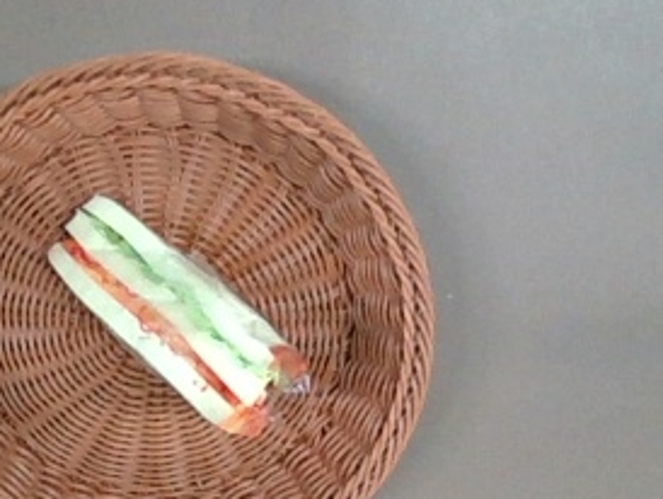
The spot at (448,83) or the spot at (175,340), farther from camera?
The spot at (448,83)

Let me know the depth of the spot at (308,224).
0.523 metres

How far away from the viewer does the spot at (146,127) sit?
0.503 metres

